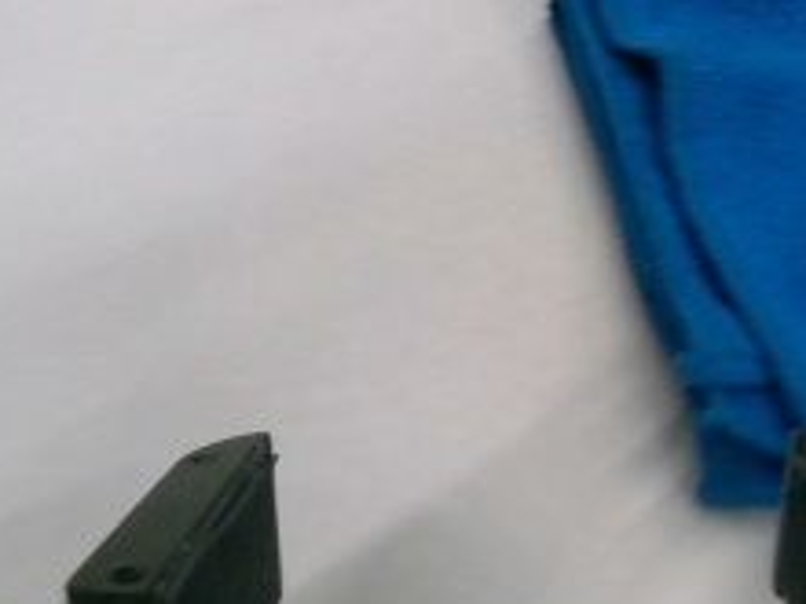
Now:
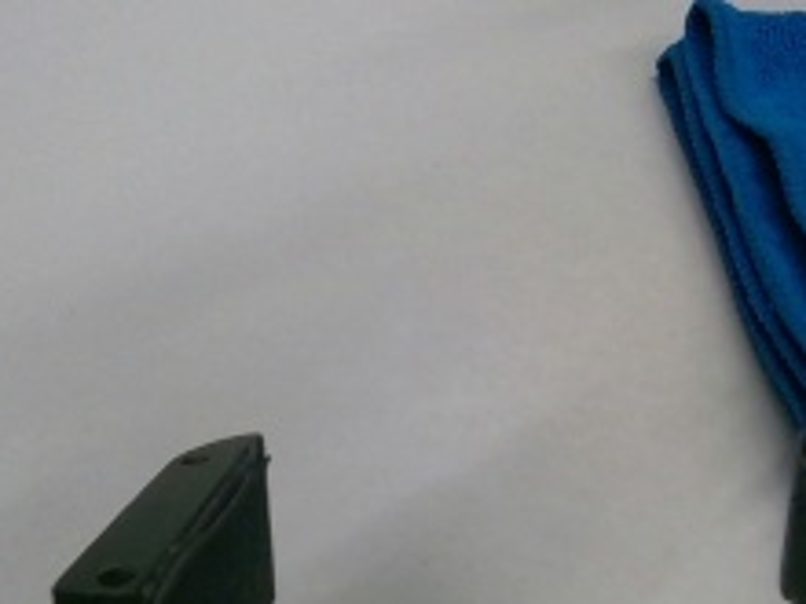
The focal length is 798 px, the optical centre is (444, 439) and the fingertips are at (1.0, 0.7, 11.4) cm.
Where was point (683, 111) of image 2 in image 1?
[573, 53]
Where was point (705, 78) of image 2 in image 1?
[589, 13]
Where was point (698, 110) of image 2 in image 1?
[585, 51]
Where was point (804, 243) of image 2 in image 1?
[678, 189]
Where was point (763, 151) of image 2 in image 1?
[655, 92]
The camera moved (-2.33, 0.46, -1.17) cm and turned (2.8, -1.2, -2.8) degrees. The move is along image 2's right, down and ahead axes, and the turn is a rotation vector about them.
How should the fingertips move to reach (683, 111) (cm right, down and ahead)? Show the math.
Match in image 1: (573, 53)
Lens distortion: small
Corrected for the turn = (573, 53) rotated by (-2.8, 1.2, 2.8) degrees = (605, 106)
Shift in x = 605 - 683 = -78 px
Pixels from centre = 605 - 444 = 161 px
Depth = (focal length · move right - pixels from centre · move ahead) / shift = (798 · (-2.33) - 161 · (-1.17)) / (-78) = (-1859.34 - (-188.37)) / (-78) = -1670.97 / (-78) = 21.4 cm
Right of the camera = (x - centre x) · depth / focal length = (683 - 444) · 21.4 / 798 = 6.4 cm
Down from the camera = (y - centre y) · depth / focal length = (111 - 439) · 21.4 / 798 = -8.8 cm
Offset = (right, down, depth) - fingertips = (6.4, -8.8, 21.4) - (1.0, 0.7, 11.4) = (5.4, -9.5, 10.0) cm
If I closed now, would that point be between the fingertips? no
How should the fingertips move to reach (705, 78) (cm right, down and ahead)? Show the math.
Match in image 1: (589, 13)
Lens distortion: small
Corrected for the turn = (589, 13) rotated by (-2.8, 1.2, 2.8) degrees = (622, 68)
Shift in x = 622 - 705 = -83 px
Pixels from centre = 622 - 444 = 178 px
Depth = (focal length · move right - pixels from centre · move ahead) / shift = (798 · (-2.33) - 178 · (-1.17)) / (-83) = (-1859.34 - (-208.26)) / (-83) = -1651.08 / (-83) = 19.9 cm
Right of the camera = (x - centre x) · depth / focal length = (705 - 444) · 19.9 / 798 = 6.5 cm
Down from the camera = (y - centre y) · depth / focal length = (78 - 439) · 19.9 / 798 = -9.0 cm
Offset = (right, down, depth) - fingertips = (6.5, -9.0, 19.9) - (1.0, 0.7, 11.4) = (5.5, -9.7, 8.5) cm
If I closed now, would that point be between the fingertips? no
